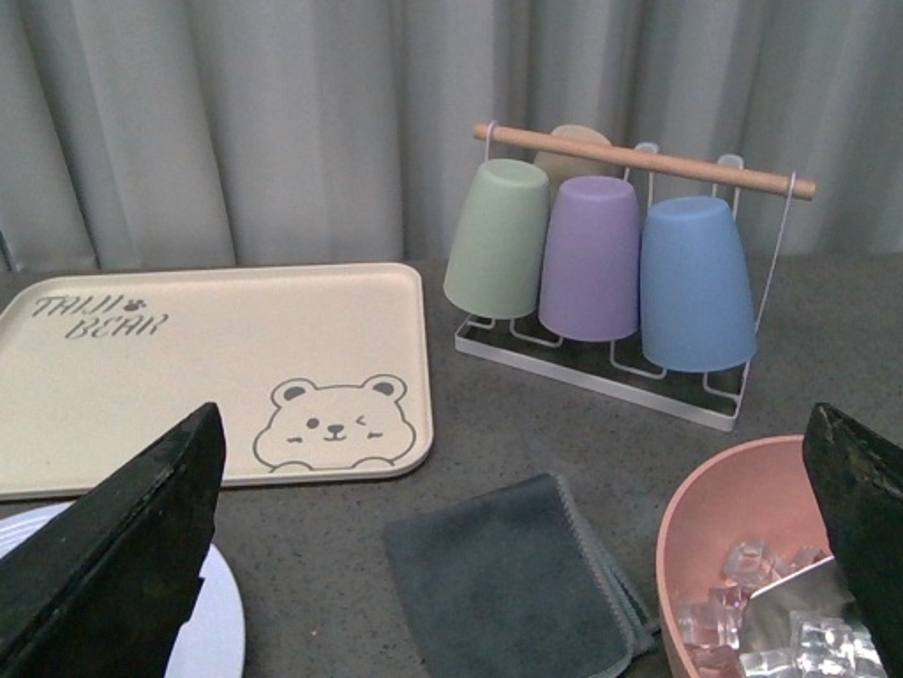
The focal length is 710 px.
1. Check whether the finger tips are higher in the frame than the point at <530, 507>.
yes
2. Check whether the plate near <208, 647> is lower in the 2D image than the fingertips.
yes
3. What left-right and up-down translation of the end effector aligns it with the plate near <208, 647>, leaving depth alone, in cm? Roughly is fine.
13 centimetres left and 28 centimetres down
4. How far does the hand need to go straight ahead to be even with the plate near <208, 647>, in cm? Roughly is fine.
14 centimetres
